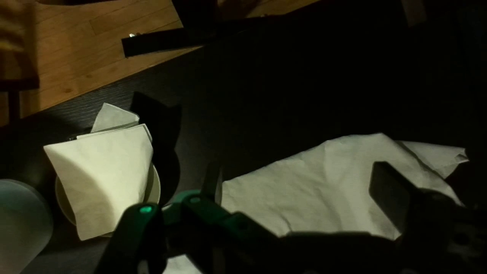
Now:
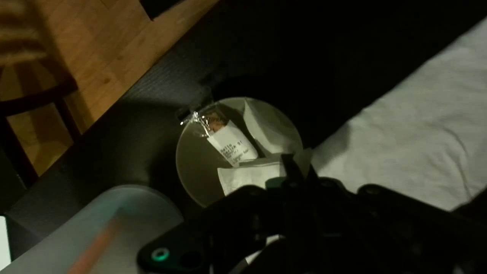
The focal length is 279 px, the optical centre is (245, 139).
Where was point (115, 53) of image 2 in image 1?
[85, 71]
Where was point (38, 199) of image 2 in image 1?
out of view
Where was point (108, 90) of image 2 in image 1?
[66, 99]
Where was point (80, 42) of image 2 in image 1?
[58, 51]
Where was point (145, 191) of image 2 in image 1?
[28, 191]
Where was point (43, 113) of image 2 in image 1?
out of view
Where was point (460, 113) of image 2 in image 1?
[293, 206]
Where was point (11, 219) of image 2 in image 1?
out of view
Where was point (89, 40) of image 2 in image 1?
[67, 52]
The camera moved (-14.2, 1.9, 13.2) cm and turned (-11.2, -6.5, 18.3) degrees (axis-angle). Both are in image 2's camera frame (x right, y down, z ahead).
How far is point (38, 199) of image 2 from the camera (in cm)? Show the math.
Same point in image 1: out of view, so can't triangulate
Estimated depth ~ 43.9 cm
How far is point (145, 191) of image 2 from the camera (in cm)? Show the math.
Same point in image 1: (28, 191)
Lens distortion: small
With the camera's turn undone = (28, 191) rotated by (11.2, 6.5, -18.3) degrees = (97, 189)
Shift in x = 97 - 145 = -48 px
Pixels from centre = 97 - 245 = -148 px
Depth = (focal length * move right - pixels from centre * move ahead) / shift = (279 * (-14.2) - (-148) * 13.2) / (-48) = (-3961.8 - (-1953.6)) / (-48) = -2008.2 / (-48) = 41.8 cm
